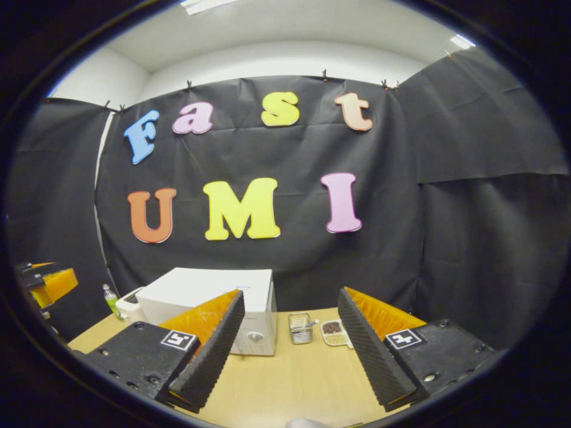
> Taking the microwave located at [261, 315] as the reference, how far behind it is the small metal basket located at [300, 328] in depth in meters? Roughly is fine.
~0.14 m
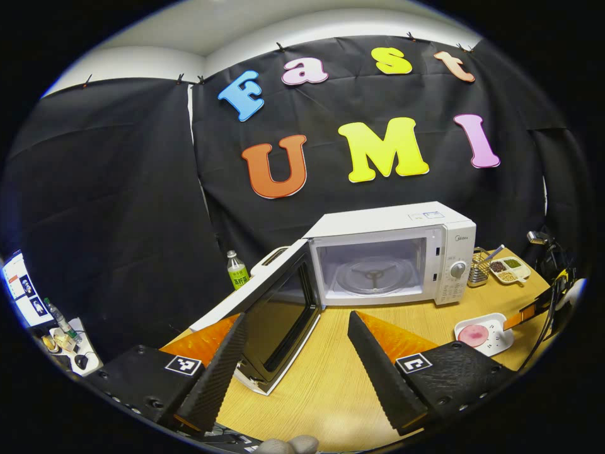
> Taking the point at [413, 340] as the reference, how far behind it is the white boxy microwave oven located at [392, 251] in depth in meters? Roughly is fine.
~0.51 m
